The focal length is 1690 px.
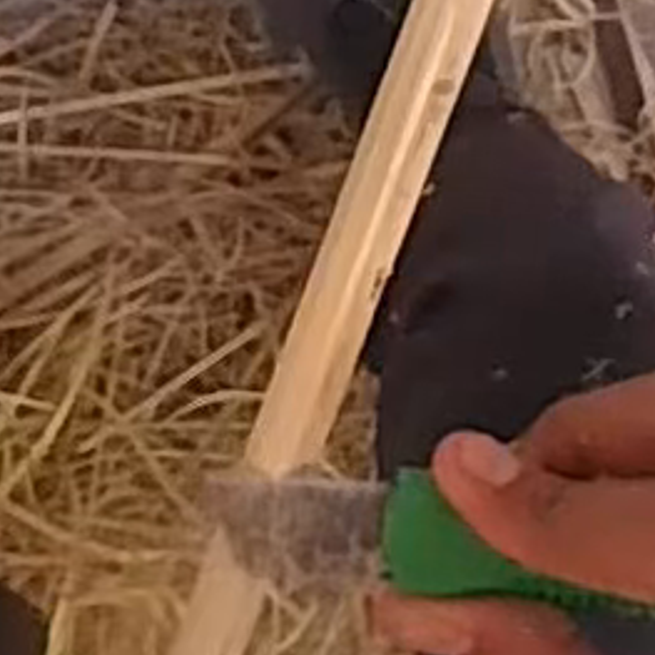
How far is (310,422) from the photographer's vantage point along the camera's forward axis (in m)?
0.275

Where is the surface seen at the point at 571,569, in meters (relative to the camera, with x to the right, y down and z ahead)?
(0.039, 0.039, 0.270)

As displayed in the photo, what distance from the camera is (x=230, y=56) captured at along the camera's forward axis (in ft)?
3.354

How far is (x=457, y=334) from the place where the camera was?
52.8cm

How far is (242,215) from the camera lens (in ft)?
3.220

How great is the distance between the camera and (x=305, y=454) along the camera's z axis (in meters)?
0.275

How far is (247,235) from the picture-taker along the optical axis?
3.210 feet

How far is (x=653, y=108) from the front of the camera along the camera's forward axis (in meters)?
1.015

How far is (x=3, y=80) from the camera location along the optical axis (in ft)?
3.347

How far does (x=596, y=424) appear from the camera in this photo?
291 mm
